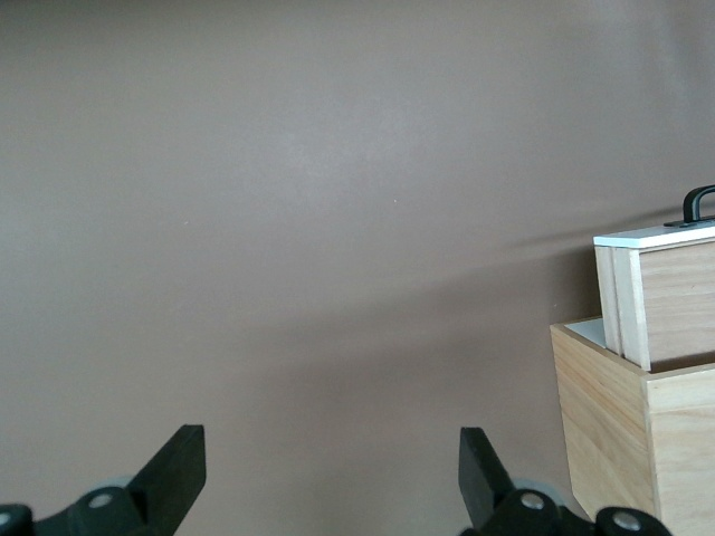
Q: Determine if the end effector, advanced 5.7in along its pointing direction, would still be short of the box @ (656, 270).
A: yes
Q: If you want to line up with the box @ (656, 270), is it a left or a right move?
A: right
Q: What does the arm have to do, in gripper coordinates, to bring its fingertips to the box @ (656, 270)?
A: 11.8in to the right / 1.6in up / 10.3in forward
